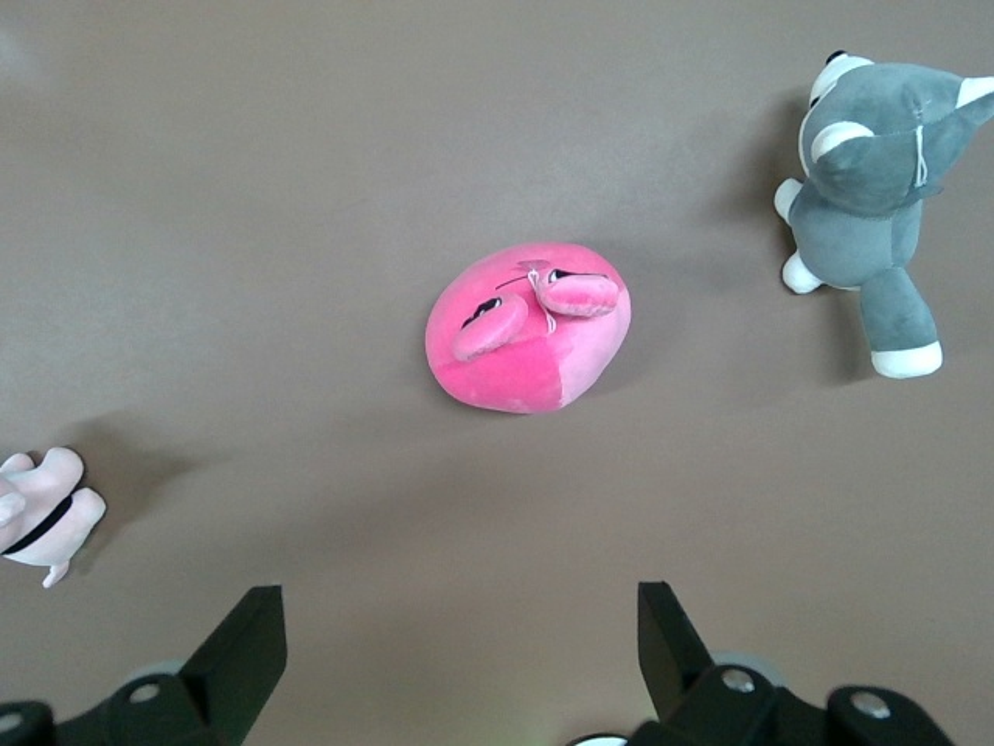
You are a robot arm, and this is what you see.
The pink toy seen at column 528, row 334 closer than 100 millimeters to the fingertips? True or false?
False.
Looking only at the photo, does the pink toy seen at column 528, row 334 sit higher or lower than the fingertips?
Higher.
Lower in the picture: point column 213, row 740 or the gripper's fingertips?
Point column 213, row 740.
